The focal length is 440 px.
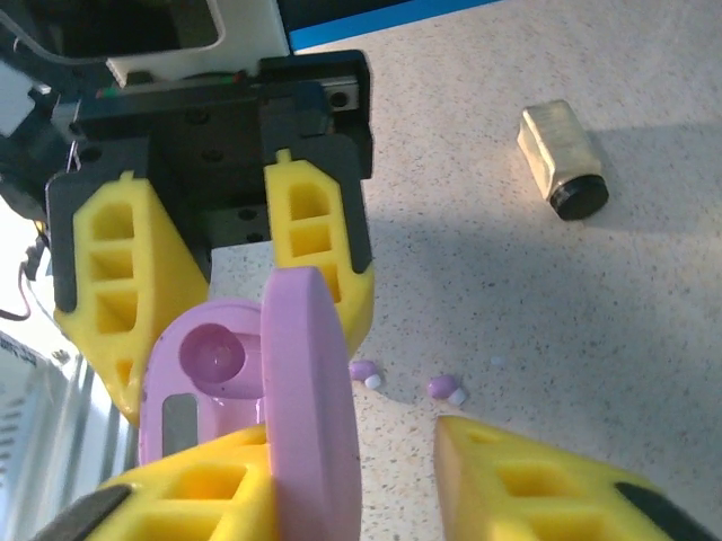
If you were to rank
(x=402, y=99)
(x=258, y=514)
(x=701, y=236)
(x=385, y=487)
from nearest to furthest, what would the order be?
(x=258, y=514), (x=385, y=487), (x=701, y=236), (x=402, y=99)

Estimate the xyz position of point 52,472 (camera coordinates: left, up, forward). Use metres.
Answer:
(0.241, -0.154, 0.339)

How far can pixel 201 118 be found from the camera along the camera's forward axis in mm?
139

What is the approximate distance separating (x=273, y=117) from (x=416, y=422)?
244mm

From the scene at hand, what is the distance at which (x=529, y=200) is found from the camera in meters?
0.394

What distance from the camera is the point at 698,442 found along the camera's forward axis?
27.8cm

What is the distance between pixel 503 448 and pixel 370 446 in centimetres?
25.5

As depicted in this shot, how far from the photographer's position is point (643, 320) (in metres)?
0.323

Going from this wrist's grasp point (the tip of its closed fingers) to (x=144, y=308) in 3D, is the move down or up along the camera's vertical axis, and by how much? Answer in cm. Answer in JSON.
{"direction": "up", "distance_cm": 2.6}

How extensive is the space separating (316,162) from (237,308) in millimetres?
51

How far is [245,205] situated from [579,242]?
0.977 feet

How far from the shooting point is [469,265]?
0.371 meters

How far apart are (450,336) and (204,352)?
260 millimetres

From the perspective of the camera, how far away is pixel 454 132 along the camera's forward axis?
1.484 ft

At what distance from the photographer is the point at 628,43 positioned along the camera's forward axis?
47.6 cm

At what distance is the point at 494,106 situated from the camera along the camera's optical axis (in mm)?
461

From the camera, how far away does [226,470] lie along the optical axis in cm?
7.0

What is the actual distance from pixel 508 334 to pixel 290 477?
296 mm

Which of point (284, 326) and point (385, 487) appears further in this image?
point (385, 487)

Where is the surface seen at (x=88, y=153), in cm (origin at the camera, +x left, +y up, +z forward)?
(8.6, 3.8, 13.8)

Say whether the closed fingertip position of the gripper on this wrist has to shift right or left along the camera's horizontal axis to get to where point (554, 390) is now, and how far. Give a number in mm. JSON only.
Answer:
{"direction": "right", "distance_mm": 134}

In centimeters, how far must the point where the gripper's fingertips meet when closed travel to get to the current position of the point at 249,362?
3.6

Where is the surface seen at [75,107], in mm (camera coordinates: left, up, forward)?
(90, 53, 137)

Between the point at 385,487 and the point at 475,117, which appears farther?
the point at 475,117

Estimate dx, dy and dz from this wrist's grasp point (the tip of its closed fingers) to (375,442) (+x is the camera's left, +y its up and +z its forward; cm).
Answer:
(-0.7, -8.4, 21.9)

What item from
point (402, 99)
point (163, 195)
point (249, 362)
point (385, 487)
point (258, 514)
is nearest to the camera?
point (258, 514)

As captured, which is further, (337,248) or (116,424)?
(116,424)
